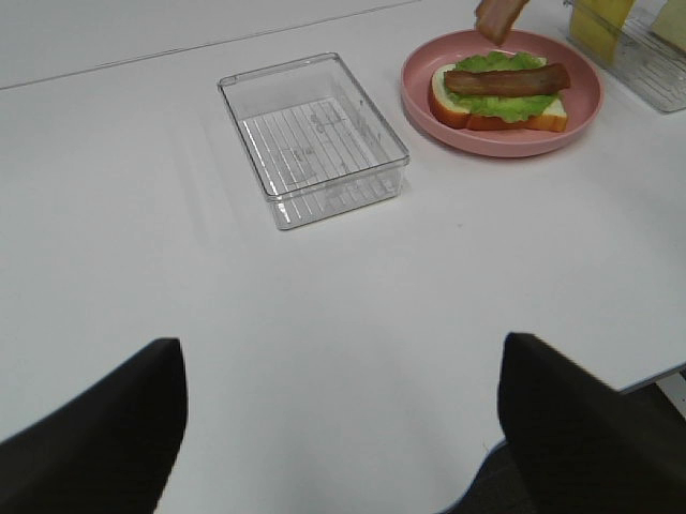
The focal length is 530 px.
Measure how much further back the point at <315, 396> is relative to the point at <608, 489>. I need it in millimeters. Just the number.
=> 295
Measure how much further back the point at <442, 454> is relative to the point at <576, 374>. I need it in millimeters. Just the number.
=> 248
Measure how much further back the point at <258, 352> is relative to the point at <56, 452>. I need it in millimeters. Just the number.
=> 323
is the point at <98, 452> closer than 100 mm to the camera
Yes or no?
=> yes
